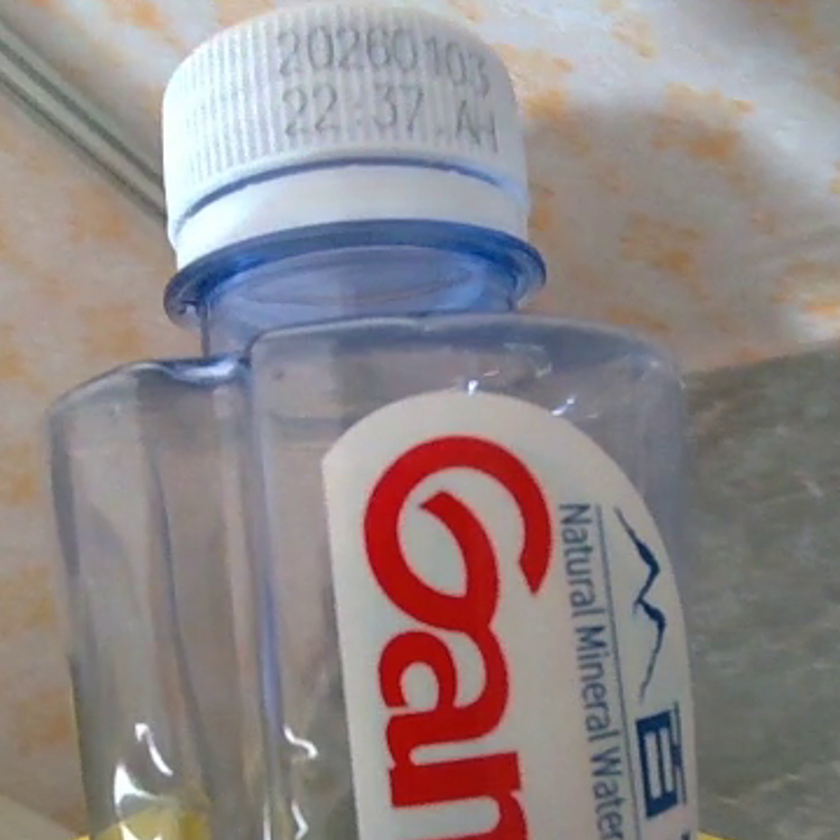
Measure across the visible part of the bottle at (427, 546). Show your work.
True span ≈ 4.1 cm
Edges: (64, 558), (683, 539)
Apparent span = sqrt((683 - 64)^2 + (558 - 539)^2) = 619 px
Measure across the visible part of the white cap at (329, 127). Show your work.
True span ≈ 2.9 cm
Edges: (163, 141), (517, 112)
Apparent span = sqrt((517 - 163)^2 + (141 - 112)^2) = 355 px
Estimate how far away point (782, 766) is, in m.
0.41
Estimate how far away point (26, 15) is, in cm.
64.5
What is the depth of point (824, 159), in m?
0.45
